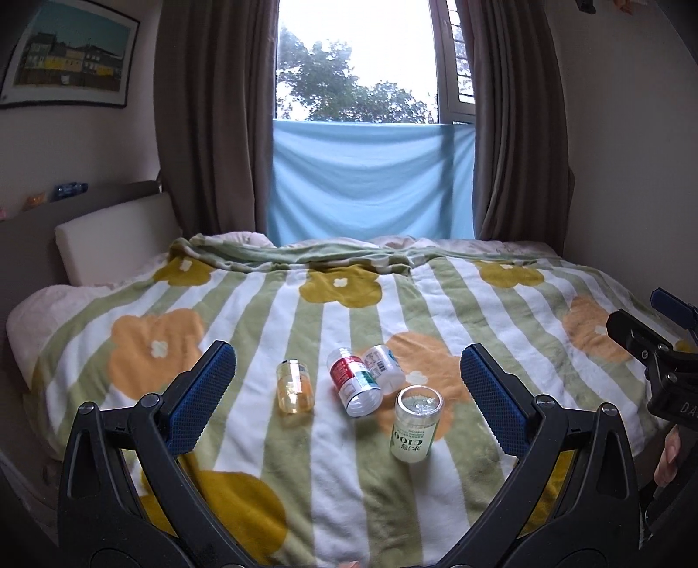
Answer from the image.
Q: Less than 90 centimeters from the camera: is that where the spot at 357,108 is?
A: Nope.
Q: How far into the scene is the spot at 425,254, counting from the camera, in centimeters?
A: Around 92.3 centimeters.
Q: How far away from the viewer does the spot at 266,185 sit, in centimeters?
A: Depth: 117.5 centimeters.
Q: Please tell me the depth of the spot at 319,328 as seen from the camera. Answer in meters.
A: Somewhere near 0.626 meters.
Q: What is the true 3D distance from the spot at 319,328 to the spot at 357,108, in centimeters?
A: Roughly 111.3 centimeters.
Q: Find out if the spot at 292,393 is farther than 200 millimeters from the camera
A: Yep.
